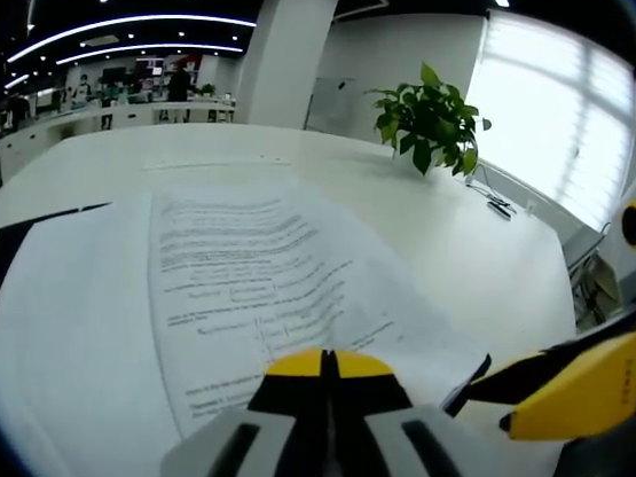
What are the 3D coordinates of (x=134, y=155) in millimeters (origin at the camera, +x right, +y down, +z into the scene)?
(-369, -166, 359)

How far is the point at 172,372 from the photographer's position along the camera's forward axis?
3.39 inches

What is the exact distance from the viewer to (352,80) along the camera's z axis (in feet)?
8.875

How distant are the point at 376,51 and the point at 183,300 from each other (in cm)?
347.6

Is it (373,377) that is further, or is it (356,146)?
(356,146)

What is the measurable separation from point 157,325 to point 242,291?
0.058 m

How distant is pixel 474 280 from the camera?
23.8cm

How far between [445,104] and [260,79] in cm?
226.7

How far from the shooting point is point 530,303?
0.217 m

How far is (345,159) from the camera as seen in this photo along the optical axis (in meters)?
0.622

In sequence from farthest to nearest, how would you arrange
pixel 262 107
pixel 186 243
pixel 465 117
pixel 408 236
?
pixel 262 107, pixel 465 117, pixel 408 236, pixel 186 243

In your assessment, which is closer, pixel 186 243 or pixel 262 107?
pixel 186 243

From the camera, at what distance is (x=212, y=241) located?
7.08 inches

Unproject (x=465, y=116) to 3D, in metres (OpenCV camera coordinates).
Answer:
(0.446, -0.375, 0.565)

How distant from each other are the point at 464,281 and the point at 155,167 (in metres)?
0.468

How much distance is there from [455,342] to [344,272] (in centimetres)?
9.8

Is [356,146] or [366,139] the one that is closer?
[356,146]

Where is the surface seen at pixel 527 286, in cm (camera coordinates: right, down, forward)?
(31.5, 7.1, 25.6)

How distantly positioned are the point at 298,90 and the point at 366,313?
2.944 metres

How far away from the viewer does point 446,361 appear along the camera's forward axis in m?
0.118

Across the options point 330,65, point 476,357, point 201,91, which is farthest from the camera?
point 201,91

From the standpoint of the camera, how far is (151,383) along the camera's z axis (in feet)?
0.252

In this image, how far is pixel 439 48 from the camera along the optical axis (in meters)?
1.769
